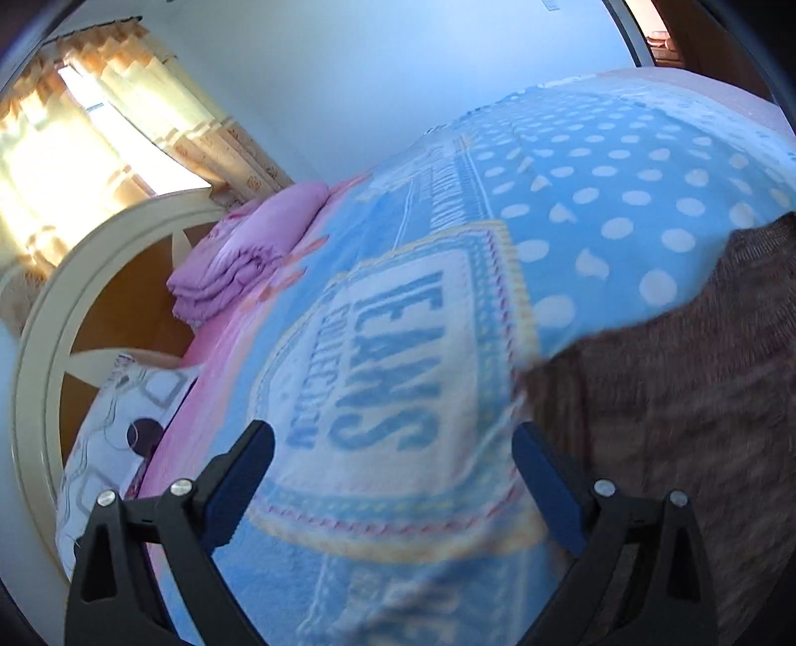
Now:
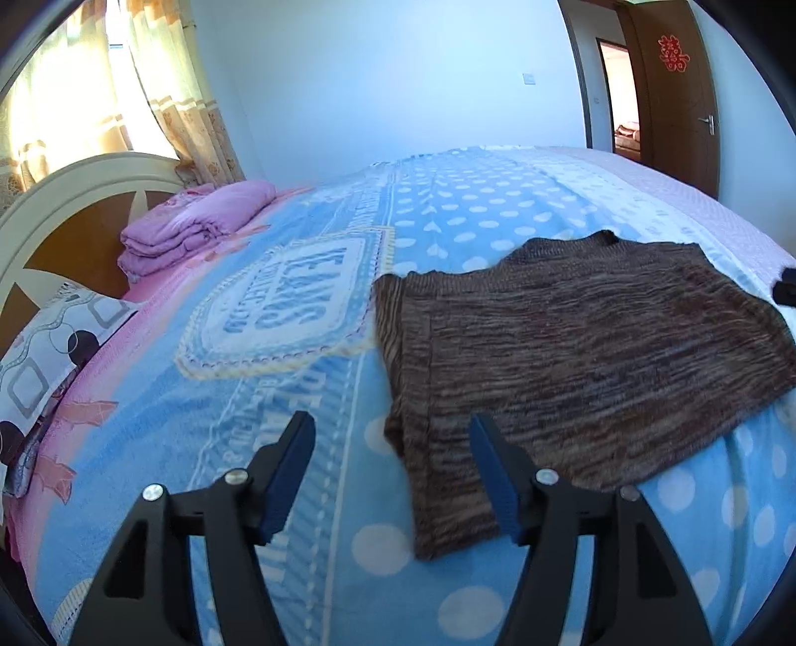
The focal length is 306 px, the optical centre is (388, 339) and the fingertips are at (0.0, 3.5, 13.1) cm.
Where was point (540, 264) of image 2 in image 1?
[759, 297]
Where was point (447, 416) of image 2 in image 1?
out of view
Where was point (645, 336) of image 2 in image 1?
out of view
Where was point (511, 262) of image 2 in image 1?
[720, 291]
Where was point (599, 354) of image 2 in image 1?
out of view
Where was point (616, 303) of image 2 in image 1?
out of view
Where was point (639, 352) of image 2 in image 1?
out of view
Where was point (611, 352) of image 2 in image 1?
out of view
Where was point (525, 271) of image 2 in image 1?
[749, 318]
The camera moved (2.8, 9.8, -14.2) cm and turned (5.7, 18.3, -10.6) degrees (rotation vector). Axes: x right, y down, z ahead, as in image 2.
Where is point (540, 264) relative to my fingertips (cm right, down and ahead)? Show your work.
In image 1: (759, 297)
Lens distortion: too large to triangulate
Estimated depth: about 27.2 cm
Right of the camera: about 15.2 cm
Down from the camera: about -7.6 cm
Offset = (right, down, depth) - fingertips = (15.2, -7.6, 27.2) - (0.0, 3.5, 13.1) = (15.2, -11.1, 14.1) cm
Between the fingers? no
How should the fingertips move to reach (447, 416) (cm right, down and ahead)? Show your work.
In image 1: out of view, so can't triangulate
Estimated depth: about 17.5 cm
Right of the camera: about 3.5 cm
Down from the camera: about 4.5 cm
Offset = (right, down, depth) - fingertips = (3.5, 4.5, 17.5) - (0.0, 3.5, 13.1) = (3.5, 1.0, 4.4) cm
Between the fingers? no
